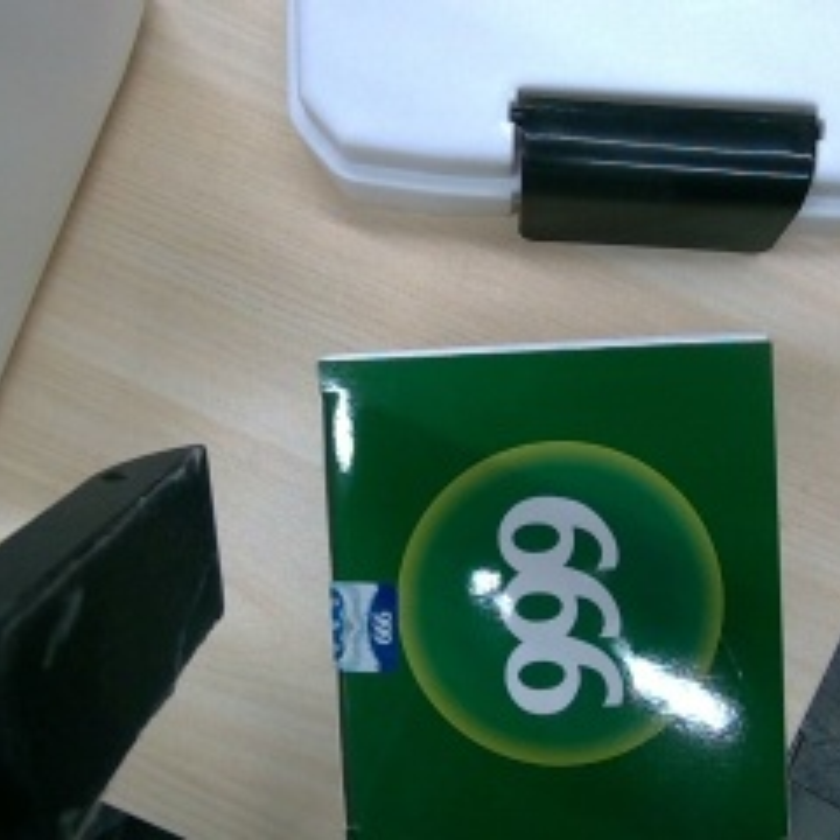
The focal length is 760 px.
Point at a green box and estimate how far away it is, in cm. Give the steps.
Position in the image: (554, 495)
Edge pixels: (333, 604), (777, 586)
Span in the image = √((777 - 333)² + (604 - 586)²) = 444 px
Physical span ≈ 7.4 cm
Distance = focal length × physical span / span in the image = 760 × 7.4 / 444 = 12.7 cm
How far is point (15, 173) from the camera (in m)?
0.170
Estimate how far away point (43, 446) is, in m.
0.201
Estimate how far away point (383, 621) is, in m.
0.127
